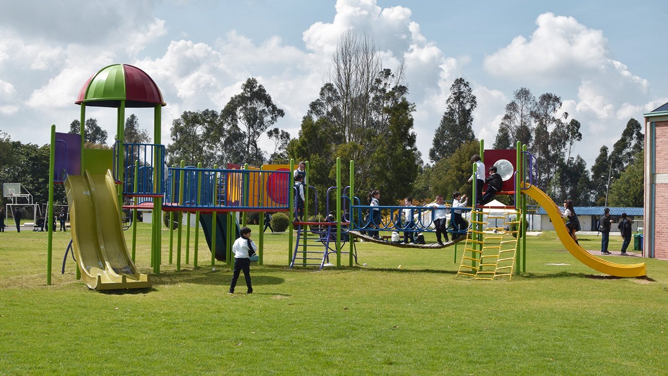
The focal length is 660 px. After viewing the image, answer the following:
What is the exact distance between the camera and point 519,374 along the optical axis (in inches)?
297

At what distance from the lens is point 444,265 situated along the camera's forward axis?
21.0 m

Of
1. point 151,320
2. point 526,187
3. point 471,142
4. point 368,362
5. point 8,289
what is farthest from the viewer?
point 471,142

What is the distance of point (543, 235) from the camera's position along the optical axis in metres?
50.2

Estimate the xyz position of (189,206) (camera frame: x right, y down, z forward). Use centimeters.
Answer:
(-377, 47, 1712)

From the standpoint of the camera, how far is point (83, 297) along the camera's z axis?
41.5ft

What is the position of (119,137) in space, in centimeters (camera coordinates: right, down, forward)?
(-552, -131, 1692)

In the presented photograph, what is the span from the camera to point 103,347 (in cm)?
844

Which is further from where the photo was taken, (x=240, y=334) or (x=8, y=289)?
(x=8, y=289)

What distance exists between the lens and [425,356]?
8195 millimetres

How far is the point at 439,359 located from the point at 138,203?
14.0 m

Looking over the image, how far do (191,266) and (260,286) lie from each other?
595 cm

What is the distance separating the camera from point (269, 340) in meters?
8.95

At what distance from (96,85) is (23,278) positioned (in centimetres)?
504

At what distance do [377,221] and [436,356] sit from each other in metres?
11.5

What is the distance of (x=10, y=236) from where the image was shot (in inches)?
1318

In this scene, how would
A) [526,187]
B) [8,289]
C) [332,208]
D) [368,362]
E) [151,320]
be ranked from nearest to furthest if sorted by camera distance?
[368,362]
[151,320]
[8,289]
[526,187]
[332,208]

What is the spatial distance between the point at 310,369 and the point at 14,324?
4.96 metres

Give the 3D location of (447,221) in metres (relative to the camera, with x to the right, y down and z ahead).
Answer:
(3.42, 1.01, 19.78)

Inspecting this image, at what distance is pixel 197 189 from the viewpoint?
17297 millimetres

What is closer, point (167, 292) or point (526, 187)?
point (167, 292)

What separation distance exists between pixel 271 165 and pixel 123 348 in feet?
41.7
